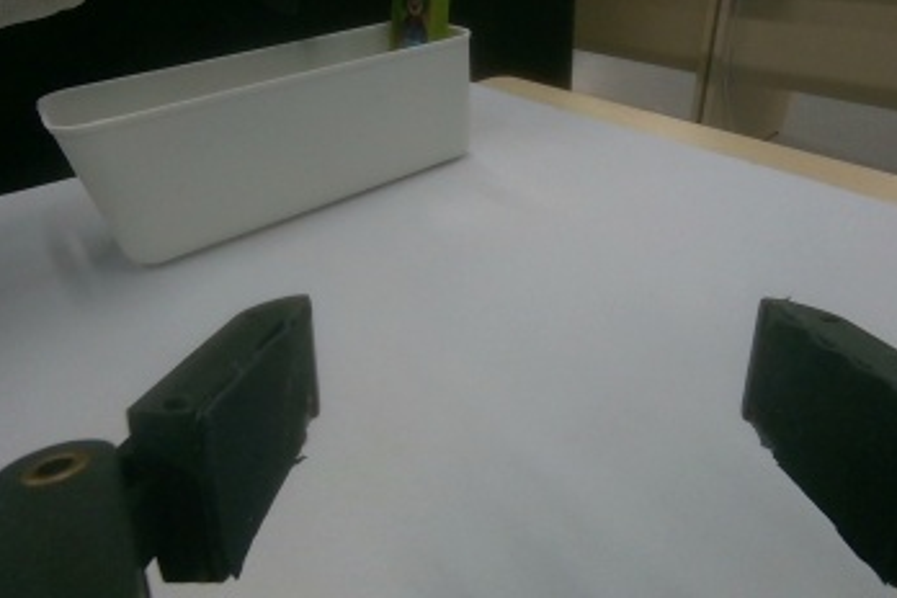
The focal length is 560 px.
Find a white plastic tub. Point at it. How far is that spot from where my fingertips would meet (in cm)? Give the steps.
Where the fingertips would meet: at (523, 321), depth ≈ 11.2 cm
White plastic tub: at (212, 145), depth ≈ 33.5 cm
Ahead = object depth - fingertip depth = 33.5 - 11.2 = 22.3 cm
Right of the fingertips ≈ -16.8 cm
Down from the fingertips ≈ -9.2 cm
Straight-line distance = √(ahead² + right² + down²) = √(22.3² + (-16.8)² + (-9.2)²) = 29.4 cm
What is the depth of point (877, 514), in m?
0.073
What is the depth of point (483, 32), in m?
1.189
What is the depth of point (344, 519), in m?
0.204
